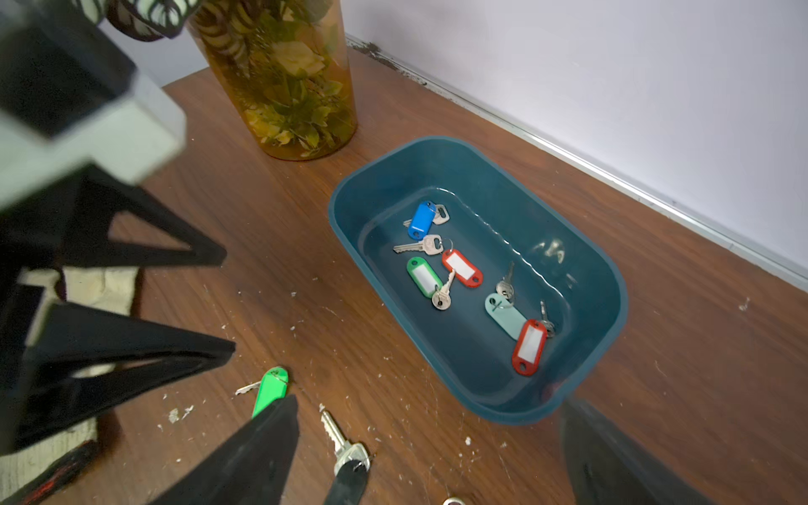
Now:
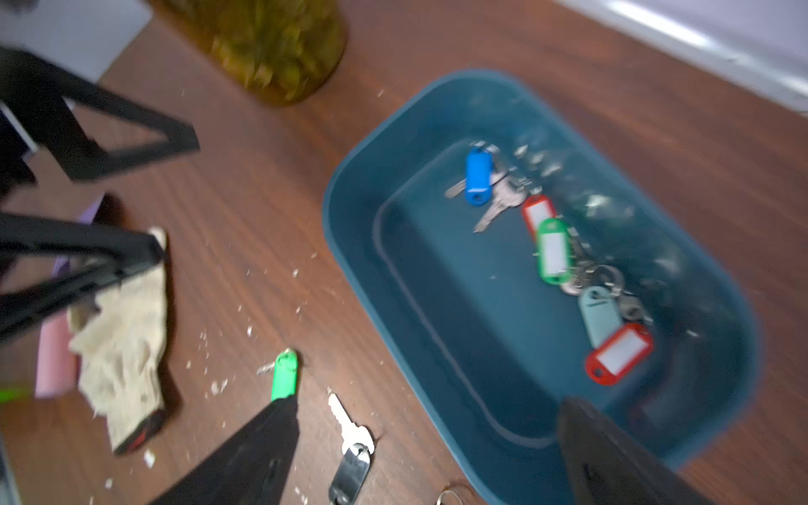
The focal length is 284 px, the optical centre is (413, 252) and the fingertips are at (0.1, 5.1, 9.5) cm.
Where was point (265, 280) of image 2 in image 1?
[258, 300]
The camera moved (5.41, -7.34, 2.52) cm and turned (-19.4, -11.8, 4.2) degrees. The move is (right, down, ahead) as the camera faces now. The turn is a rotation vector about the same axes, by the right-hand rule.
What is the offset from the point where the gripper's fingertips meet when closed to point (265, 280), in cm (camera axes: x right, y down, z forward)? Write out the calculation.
Same point in image 1: (258, 300)
Lens distortion: small
With the camera's turn undone = (258, 300) rotated by (19.4, 11.8, -4.2) degrees = (328, 211)
Shift in y = 211 - 280 = -69 px
Pixels from centre = 211 - 252 = -41 px
Depth = (focal length · move down - pixels from centre · move ahead) / shift = (284 · (-7.34) - (-41) · 2.52) / (-69) = (-2084.56 - (-103.32)) / (-69) = -1981.24 / (-69) = 28.7 cm
Right of the camera ≈ -15.1 cm
Down from the camera ≈ 2.7 cm
From the fingertips = (right, down, depth) - fingertips = (-15.1, 2.7, 28.7) - (0.1, 5.1, 9.5) = (-15.2, -2.4, 19.2) cm
Would closing now pinch that exact spot? no
